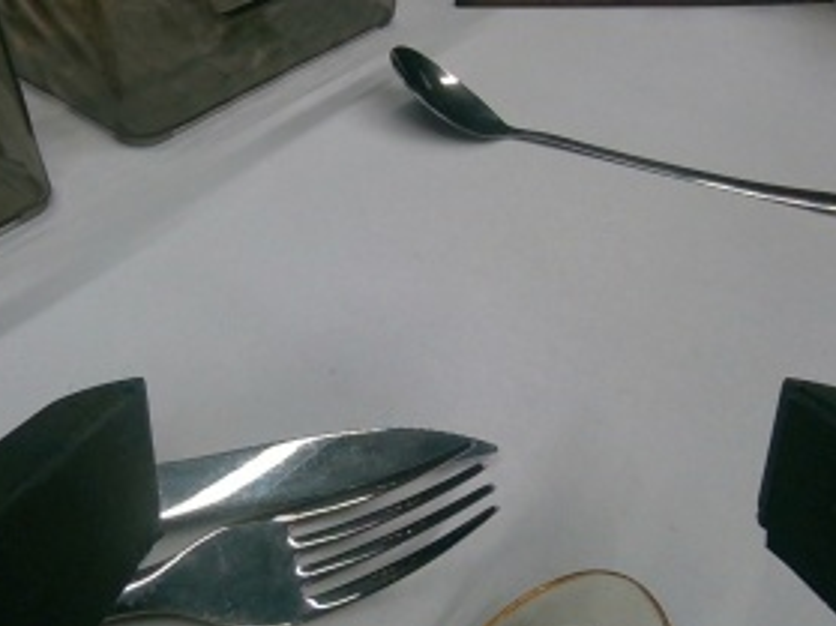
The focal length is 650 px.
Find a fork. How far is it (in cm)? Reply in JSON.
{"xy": [247, 579], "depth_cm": 12.7}
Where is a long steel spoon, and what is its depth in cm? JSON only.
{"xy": [447, 97], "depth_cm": 23.5}
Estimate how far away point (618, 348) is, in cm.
18.6
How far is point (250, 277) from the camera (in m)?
0.184
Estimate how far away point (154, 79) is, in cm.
20.1
